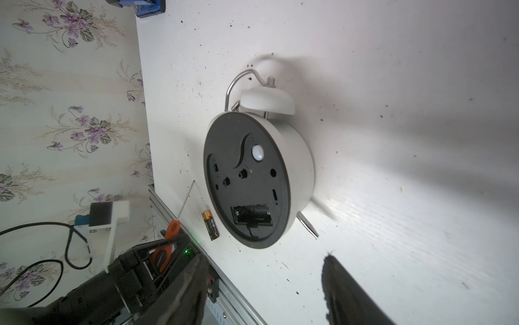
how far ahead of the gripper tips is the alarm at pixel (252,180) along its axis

2.8in in the pointing direction.

